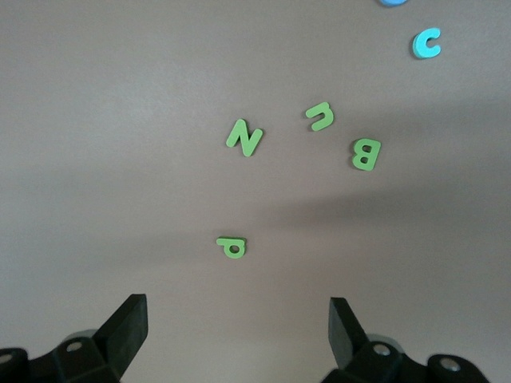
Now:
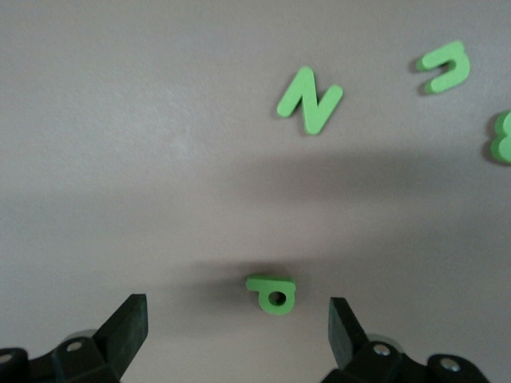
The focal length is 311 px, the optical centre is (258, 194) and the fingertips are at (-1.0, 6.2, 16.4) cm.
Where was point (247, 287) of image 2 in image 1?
[217, 243]
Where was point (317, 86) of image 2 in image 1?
[248, 128]
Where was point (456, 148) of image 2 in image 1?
[331, 161]
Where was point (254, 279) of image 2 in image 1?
[221, 238]
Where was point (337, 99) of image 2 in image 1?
[260, 136]
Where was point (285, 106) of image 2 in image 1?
[230, 141]
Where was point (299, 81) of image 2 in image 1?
[237, 127]
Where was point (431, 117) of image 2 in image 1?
[315, 144]
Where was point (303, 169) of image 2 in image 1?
[244, 175]
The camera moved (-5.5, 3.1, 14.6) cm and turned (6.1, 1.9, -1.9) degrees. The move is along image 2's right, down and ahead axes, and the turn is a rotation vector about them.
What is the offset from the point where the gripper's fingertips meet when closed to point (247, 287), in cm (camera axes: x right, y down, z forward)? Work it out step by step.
In image 1: (217, 243)
Lens distortion: small
Without the rotation = (217, 243) rotated by (-6.1, -1.9, 1.9) degrees = (203, 276)
Parallax in x = 203 - 247 = -44 px
Pixels from centre = 203 - 258 = -55 px
Depth = (focal length · move right - pixels from centre · move ahead) / parallax = (311 · (-5.5) - (-55) · 14.6) / (-44) = (-1710.5 - (-803)) / (-44) = -907.5 / (-44) = 20.6 cm
Right of the camera = (x - centre x) · depth / focal length = (247 - 258) · 20.6 / 311 = -0.7 cm
Down from the camera = (y - centre y) · depth / focal length = (287 - 194) · 20.6 / 311 = 6.2 cm
Offset = (right, down, depth) - fingertips = (-0.7, 6.2, 20.6) - (-1.0, 6.2, 16.4) = (0.3, 0.0, 4.2) cm
Between the fingers? no
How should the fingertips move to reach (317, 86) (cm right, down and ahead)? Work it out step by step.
In image 1: (248, 128)
Lens distortion: small
Without the rotation = (248, 128) rotated by (-6.1, -1.9, 1.9) degrees = (240, 161)
Parallax in x = 240 - 317 = -77 px
Pixels from centre = 240 - 258 = -18 px
Depth = (focal length · move right - pixels from centre · move ahead) / parallax = (311 · (-5.5) - (-18) · 14.6) / (-77) = (-1710.5 - (-262.8)) / (-77) = -1447.7 / (-77) = 18.8 cm
Right of the camera = (x - centre x) · depth / focal length = (317 - 258) · 18.8 / 311 = 3.6 cm
Down from the camera = (y - centre y) · depth / focal length = (86 - 194) · 18.8 / 311 = -6.5 cm
Offset = (right, down, depth) - fingertips = (3.6, -6.5, 18.8) - (-1.0, 6.2, 16.4) = (4.6, -12.7, 2.4) cm
Between the fingers? no
